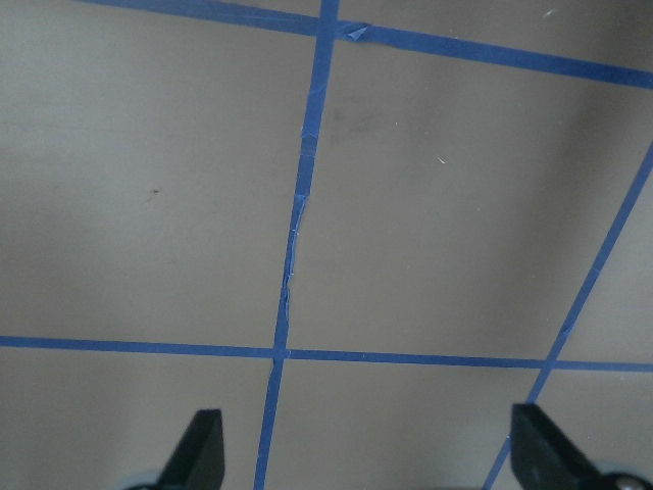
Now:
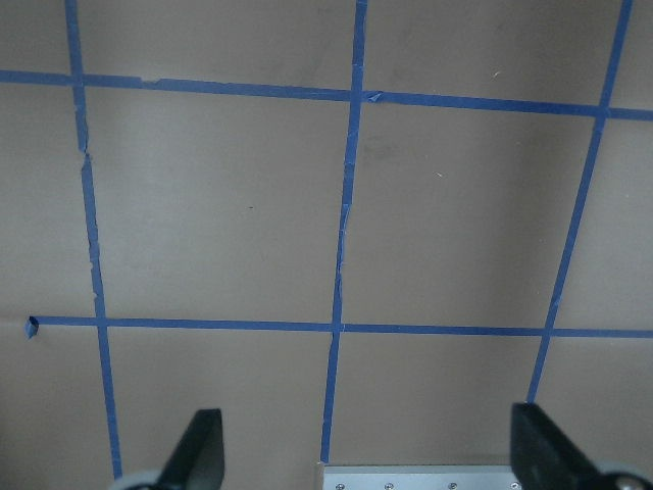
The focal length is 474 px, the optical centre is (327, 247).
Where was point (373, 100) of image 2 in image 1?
[354, 38]
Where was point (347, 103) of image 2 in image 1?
[312, 39]
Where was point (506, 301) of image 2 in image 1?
[505, 328]
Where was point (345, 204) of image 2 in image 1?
[300, 195]
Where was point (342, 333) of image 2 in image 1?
[286, 360]
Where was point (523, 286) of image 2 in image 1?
[530, 311]
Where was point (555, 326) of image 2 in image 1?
[559, 357]
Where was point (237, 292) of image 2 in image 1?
[138, 306]
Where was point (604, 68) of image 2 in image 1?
out of view
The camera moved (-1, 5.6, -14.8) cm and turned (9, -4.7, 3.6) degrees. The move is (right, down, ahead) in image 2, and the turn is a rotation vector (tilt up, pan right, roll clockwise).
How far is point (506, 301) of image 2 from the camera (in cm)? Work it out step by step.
Same point in image 1: (505, 328)
Lens distortion: small
Without the rotation = (505, 328) rotated by (-9, 4.7, -3.6) degrees = (567, 398)
Shift in y = 398 - 301 = 97 px
Pixels from centre = 398 - 247 = 151 px
Depth = (focal length * move down - pixels from centre * move ahead) / shift = (474 * 5.6 - 151 * (-14.8)) / 97 = (2654.4 - (-2234.8)) / 97 = 4889.2 / 97 = 50.4 cm
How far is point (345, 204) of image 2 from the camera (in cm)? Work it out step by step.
Same point in image 1: (300, 195)
Lens distortion: small
Without the rotation = (300, 195) rotated by (-9, 4.7, -3.6) degrees = (338, 270)
Shift in y = 270 - 204 = 66 px
Pixels from centre = 270 - 247 = 23 px
Depth = (focal length * move down - pixels from centre * move ahead) / shift = (474 * 5.6 - 23 * (-14.8)) / 66 = (2654.4 - (-340.4)) / 66 = 2994.8 / 66 = 45.4 cm
